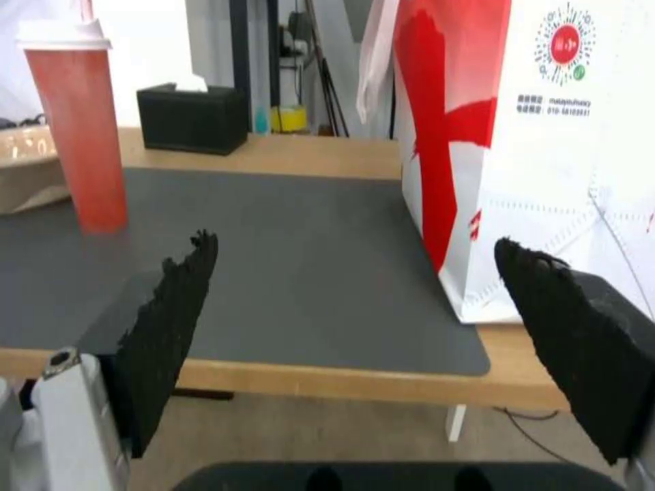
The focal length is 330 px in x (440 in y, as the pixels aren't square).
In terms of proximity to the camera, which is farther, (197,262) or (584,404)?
(197,262)

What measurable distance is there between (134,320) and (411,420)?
128.0 centimetres

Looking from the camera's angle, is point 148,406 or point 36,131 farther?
point 36,131

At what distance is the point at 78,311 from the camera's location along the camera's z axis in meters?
0.333

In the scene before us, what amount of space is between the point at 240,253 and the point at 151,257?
108 mm

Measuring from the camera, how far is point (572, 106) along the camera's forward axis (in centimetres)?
26.8

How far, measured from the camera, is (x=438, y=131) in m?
0.320

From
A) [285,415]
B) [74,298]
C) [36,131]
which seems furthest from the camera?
[285,415]

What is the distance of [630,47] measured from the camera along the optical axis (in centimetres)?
25.5

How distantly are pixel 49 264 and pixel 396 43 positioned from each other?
0.448 m

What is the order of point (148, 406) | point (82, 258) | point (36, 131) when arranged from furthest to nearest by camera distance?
1. point (36, 131)
2. point (82, 258)
3. point (148, 406)

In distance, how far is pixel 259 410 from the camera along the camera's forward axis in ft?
4.004

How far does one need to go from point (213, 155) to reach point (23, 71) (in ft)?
2.002

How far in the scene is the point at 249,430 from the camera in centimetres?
115.4

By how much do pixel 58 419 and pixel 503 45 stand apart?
1.023 ft

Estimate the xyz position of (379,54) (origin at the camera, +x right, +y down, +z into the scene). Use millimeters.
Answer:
(52, -146, 336)

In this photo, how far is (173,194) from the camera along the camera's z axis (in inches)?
21.83

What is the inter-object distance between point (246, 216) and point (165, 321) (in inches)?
16.81

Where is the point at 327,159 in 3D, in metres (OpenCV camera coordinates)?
(-0.002, -0.142, 0.727)

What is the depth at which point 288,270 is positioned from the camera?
1.324ft

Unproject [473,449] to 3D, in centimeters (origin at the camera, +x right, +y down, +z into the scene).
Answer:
(50.4, 53.3, 114.1)

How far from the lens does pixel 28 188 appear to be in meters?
0.467

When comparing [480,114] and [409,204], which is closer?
[480,114]
